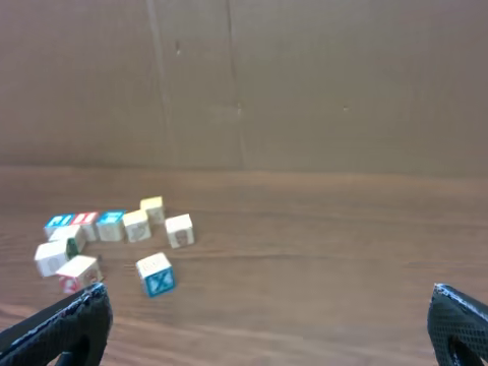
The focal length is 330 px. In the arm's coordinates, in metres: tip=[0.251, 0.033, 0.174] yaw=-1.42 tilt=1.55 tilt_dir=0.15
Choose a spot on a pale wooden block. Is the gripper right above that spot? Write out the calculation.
Pale wooden block: at (135, 219)
Going straight down, the gripper lands: below the picture
Error right in the picture ≈ -0.188 m
Error up in the picture ≈ 0.310 m
Picture right, in the arm's axes = (cos(yaw), sin(yaw)) = (cos(-1.42), sin(-1.42)) = (0.150, -0.989)
Picture up, in the arm's axes = (-sin(yaw), cos(yaw)) = (0.989, 0.150)
Move = error right × picture right + error up × picture up = -0.188 × (0.150, -0.989) + 0.310 × (0.989, 0.150) = (0.278, 0.232) m
New position = tip + move = (0.251, 0.033) + (0.278, 0.232) = (0.529, 0.265) m
Distance to move = √(0.278² + 0.232²) = 0.362 m
Lined up (within 0.02 m)? 0.362 ≥ 0.02, so no
